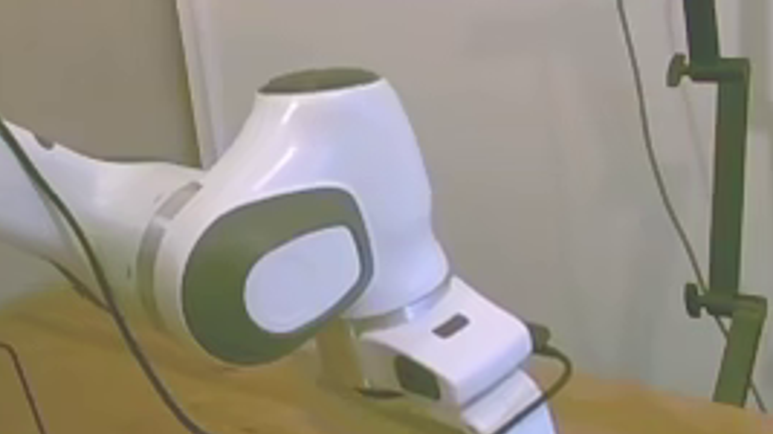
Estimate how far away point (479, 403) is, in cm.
60.2
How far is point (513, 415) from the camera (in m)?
0.603
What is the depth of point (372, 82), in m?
0.607
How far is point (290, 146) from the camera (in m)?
0.587
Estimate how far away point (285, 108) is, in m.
0.596
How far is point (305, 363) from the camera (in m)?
0.735
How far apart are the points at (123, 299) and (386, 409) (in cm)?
18.0
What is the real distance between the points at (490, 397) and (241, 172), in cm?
18.1
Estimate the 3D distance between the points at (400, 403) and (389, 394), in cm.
1.9
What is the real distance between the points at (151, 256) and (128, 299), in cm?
4.4
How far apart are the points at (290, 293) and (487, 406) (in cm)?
12.9
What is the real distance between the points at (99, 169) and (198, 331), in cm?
13.4
